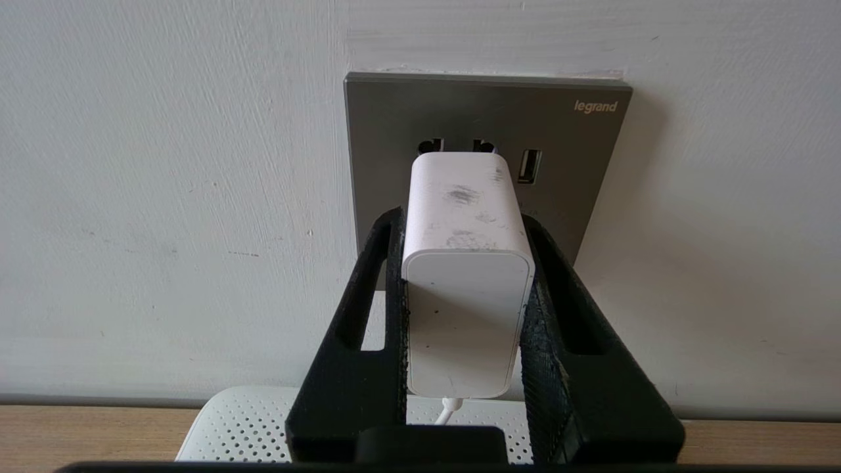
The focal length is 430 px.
Comparing how far the wall socket and the adapter are from the camera, the nearer is the adapter.
The adapter is roughly 3 centimetres across.
At full length, the adapter measures close to 7 centimetres.
